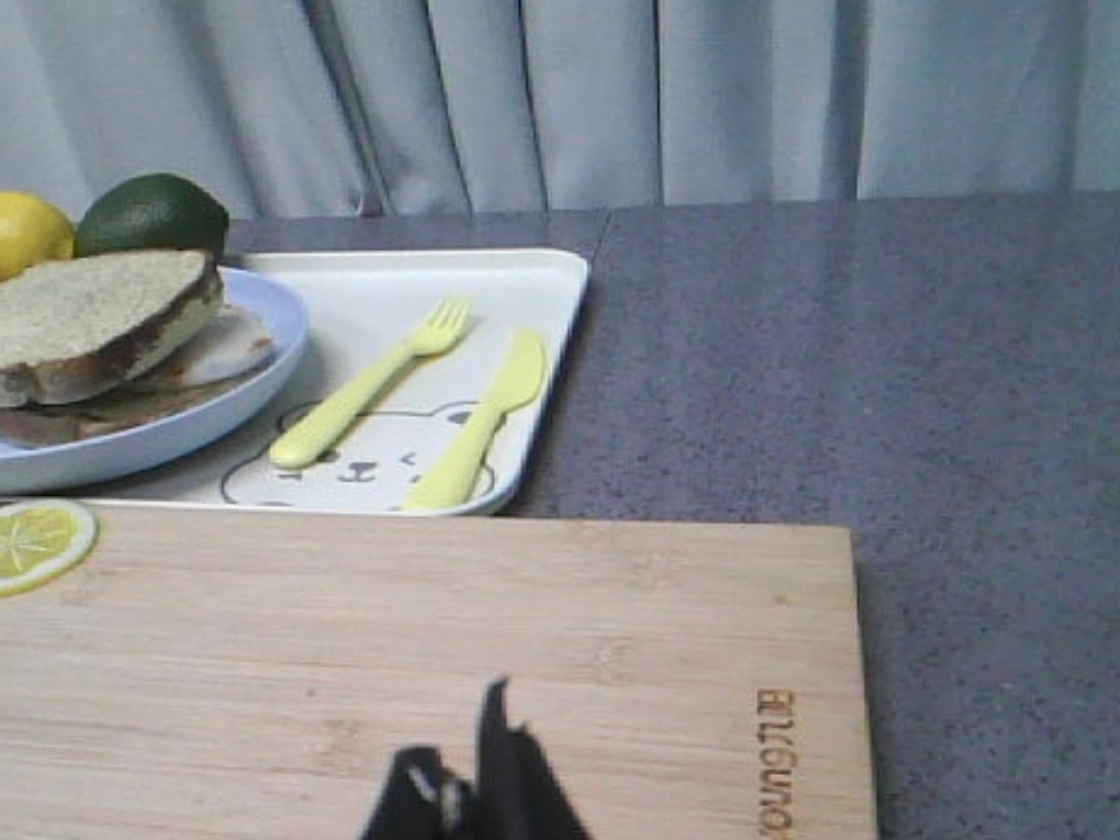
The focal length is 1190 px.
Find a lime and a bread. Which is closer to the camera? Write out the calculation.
Lime: pixel (159, 210), depth ≈ 63.6 cm
Bread: pixel (62, 332), depth ≈ 49.5 cm
Comparison: 49.5 < 63.6
Closer: bread
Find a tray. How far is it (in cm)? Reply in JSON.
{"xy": [366, 300], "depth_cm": 64.3}
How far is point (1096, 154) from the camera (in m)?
0.657
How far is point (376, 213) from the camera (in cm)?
77.3
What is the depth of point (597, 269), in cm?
65.4
